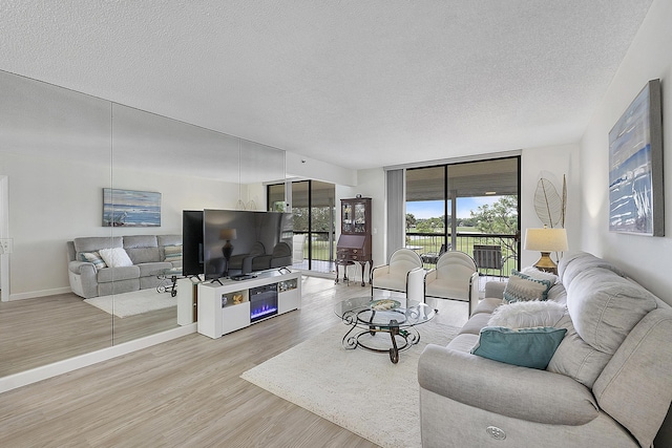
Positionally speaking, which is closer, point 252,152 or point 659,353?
point 659,353

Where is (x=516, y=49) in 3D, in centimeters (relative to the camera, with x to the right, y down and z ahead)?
(126, -122, 207)

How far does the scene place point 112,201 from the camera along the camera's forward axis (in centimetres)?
303

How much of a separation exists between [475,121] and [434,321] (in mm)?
2591

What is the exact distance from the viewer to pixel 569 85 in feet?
8.49

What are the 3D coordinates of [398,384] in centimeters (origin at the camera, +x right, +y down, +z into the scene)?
(51, 132, 242)

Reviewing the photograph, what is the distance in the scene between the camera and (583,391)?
1.27 meters

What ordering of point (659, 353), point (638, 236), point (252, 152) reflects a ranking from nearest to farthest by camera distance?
point (659, 353) < point (638, 236) < point (252, 152)

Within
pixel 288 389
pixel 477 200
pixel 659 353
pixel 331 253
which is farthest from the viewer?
pixel 331 253

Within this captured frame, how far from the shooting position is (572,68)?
2309 millimetres

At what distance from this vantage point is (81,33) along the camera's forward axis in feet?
6.17

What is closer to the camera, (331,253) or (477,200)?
(477,200)

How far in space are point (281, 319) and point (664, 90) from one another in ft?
13.3

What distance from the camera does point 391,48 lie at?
2.05 meters

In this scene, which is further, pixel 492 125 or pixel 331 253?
pixel 331 253

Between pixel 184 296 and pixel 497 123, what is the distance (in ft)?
14.3

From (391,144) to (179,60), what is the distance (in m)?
3.07

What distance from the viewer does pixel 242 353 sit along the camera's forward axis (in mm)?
3039

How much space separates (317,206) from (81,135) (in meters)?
5.04

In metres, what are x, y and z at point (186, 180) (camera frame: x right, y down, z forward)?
(-1.83, -0.53, 3.62)

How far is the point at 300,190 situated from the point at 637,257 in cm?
642

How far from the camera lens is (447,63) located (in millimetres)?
2242

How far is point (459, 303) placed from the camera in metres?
4.78
